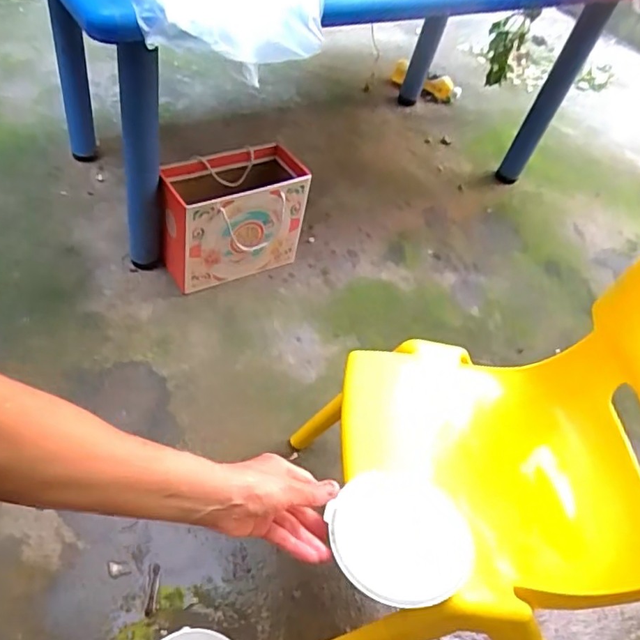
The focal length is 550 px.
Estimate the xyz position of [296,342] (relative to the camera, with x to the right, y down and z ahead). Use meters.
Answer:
(-0.048, 0.043, 1.006)

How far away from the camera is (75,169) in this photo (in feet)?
3.957

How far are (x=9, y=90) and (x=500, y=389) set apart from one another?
1445 mm

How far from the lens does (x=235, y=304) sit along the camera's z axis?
1.037 m

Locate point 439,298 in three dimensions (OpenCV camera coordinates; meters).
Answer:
(0.222, -0.039, 1.126)

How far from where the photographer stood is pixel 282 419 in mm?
870

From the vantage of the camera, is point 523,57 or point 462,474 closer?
point 462,474

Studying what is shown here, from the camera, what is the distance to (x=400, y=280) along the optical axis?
1.195 metres

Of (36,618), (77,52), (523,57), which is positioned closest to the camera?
(36,618)

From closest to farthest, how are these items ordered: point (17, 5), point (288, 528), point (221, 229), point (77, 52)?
1. point (288, 528)
2. point (221, 229)
3. point (77, 52)
4. point (17, 5)

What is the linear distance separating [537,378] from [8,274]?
898mm

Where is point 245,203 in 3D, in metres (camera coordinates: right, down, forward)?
(-0.134, -0.199, 0.952)

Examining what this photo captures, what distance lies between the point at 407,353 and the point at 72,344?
558mm

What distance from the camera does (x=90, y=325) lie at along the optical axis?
911mm

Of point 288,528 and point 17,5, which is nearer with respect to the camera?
point 288,528

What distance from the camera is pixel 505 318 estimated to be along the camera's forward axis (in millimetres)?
1150

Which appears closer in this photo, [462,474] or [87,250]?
[462,474]

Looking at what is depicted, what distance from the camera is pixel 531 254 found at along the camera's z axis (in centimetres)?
132.2

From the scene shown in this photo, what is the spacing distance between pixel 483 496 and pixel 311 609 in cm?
27.3

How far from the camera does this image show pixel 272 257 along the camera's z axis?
1079 millimetres

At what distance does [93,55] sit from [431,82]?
94.7 cm

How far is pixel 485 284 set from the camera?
1.237 m

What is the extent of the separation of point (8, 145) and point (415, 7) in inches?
36.24
